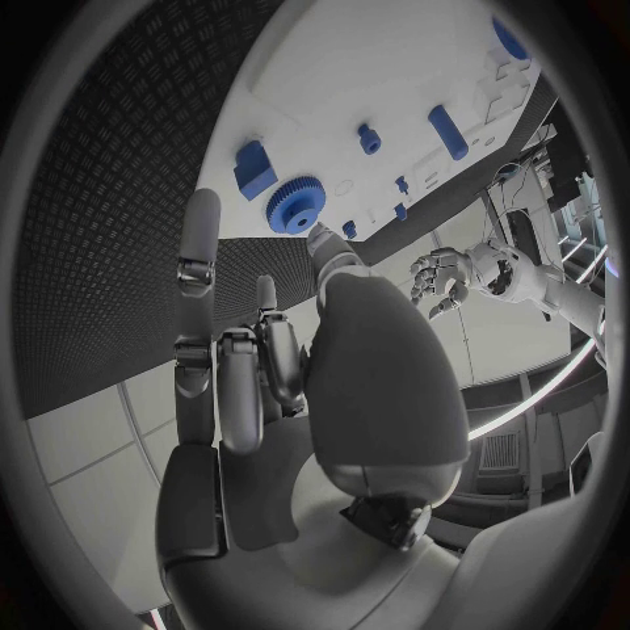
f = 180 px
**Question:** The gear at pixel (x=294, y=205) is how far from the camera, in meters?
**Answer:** Approx. 0.143 meters

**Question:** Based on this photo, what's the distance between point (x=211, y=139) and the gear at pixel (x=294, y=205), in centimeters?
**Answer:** Approx. 8.2 centimeters

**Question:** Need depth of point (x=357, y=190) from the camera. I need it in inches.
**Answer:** Approx. 7.7 inches

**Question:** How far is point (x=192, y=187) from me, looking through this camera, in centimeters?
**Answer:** Approx. 9.9 centimeters

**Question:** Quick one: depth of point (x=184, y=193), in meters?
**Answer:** Approx. 0.099 meters

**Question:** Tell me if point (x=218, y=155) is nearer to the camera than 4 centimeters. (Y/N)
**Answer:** N

